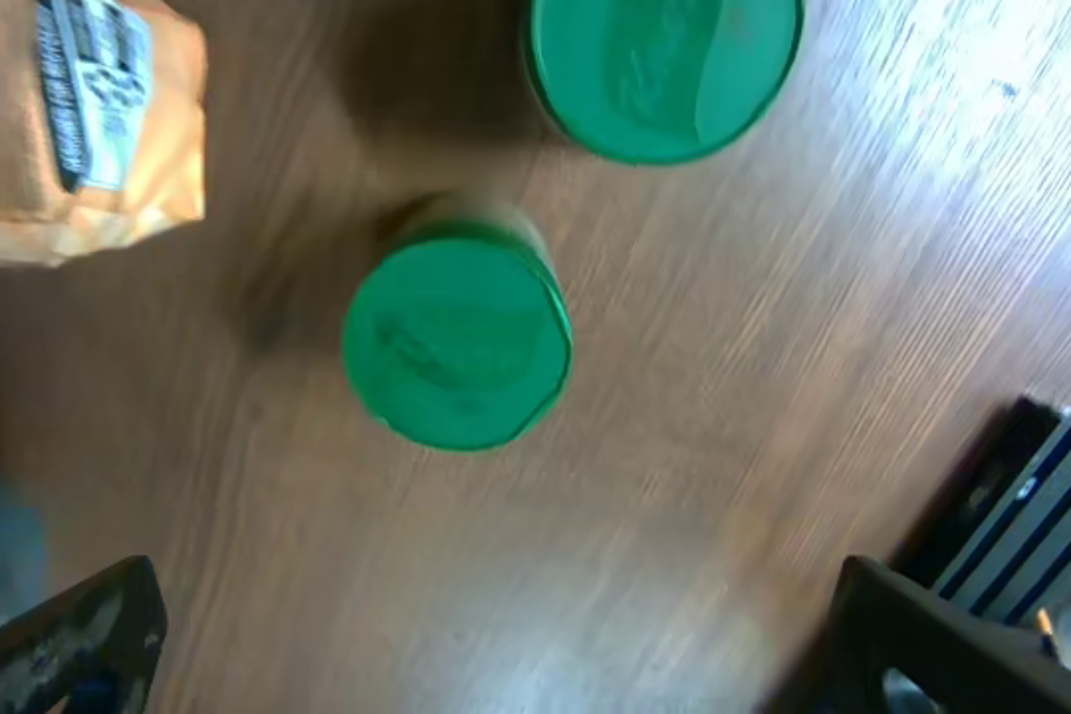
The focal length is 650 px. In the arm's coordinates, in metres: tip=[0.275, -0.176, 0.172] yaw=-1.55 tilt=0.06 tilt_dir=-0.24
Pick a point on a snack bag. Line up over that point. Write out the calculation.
Snack bag: pixel (46, 119)
Spot straight below the gripper: (500, 355)
Error right in the picture ≈ -0.118 m
Error up in the picture ≈ 0.063 m
Picture right, in the arm's axes = (cos(yaw), sin(yaw)) = (cos(-1.55), sin(-1.55)) = (0.021, -1.000)
Picture up, in the arm's axes = (-sin(yaw), cos(yaw)) = (1.000, 0.021)
Move = error right × picture right + error up × picture up = -0.118 × (0.021, -1.000) + 0.063 × (1.000, 0.021) = (0.061, 0.119) m
Goal = tip + move = (0.275, -0.176) + (0.061, 0.119) = (0.336, -0.057) m
Distance to move = √(0.061² + 0.119²) = 0.134 m
Already lined up (within 0.02 m)? 0.134 ≥ 0.02, so no
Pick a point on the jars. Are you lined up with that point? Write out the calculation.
Jars: pixel (457, 342)
Spot straight below the gripper: (500, 355)
Error right in the picture ≈ -0.012 m
Error up in the picture ≈ 0.004 m
Picture right, in the arm's axes = (cos(yaw), sin(yaw)) = (cos(-1.55), sin(-1.55)) = (0.021, -1.000)
Picture up, in the arm's axes = (-sin(yaw), cos(yaw)) = (1.000, 0.021)
Move = error right × picture right + error up × picture up = -0.012 × (0.021, -1.000) + 0.004 × (1.000, 0.021) = (0.004, 0.012) m
Goal = tip + move = (0.275, -0.176) + (0.004, 0.012) = (0.279, -0.164) m
Distance to move = √(0.004² + 0.012²) = 0.013 m
Lined up (within 0.02 m)? 0.013 < 0.02, so yes
